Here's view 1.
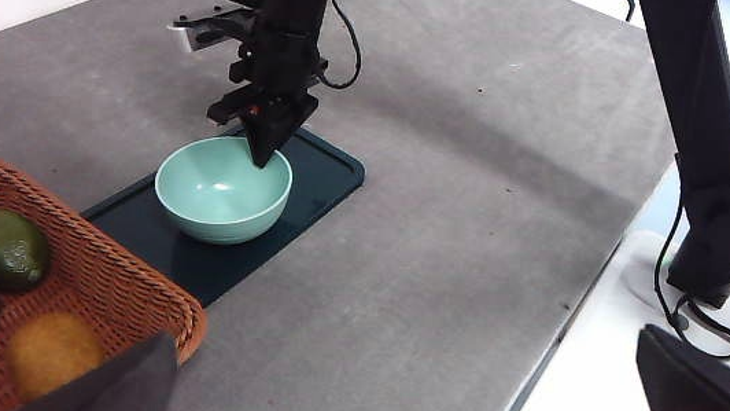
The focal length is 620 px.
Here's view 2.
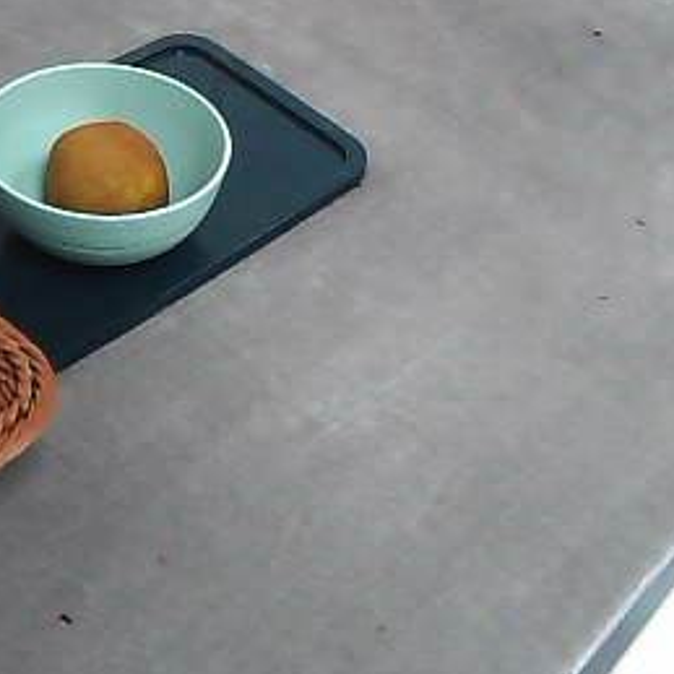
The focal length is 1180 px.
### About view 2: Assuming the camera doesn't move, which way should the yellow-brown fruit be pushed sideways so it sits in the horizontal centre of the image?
right

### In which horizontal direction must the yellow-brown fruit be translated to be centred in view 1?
right

